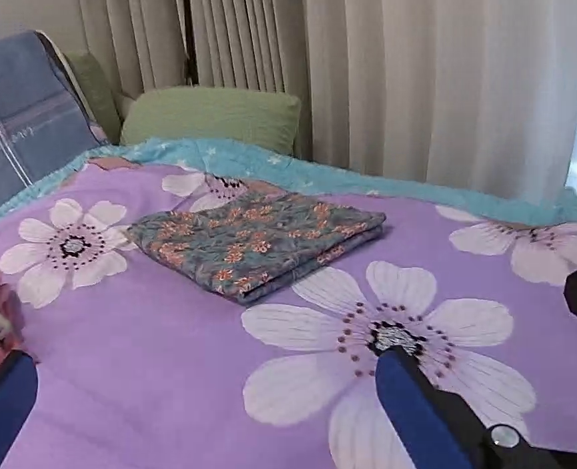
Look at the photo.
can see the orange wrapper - no
measured distance the surface at [207, 421] to the surface at [155, 389] - 2 inches
the folded floral garment at [257, 243] depth (from camera) - 17 inches
depth at the surface at [231, 173] - 29 inches
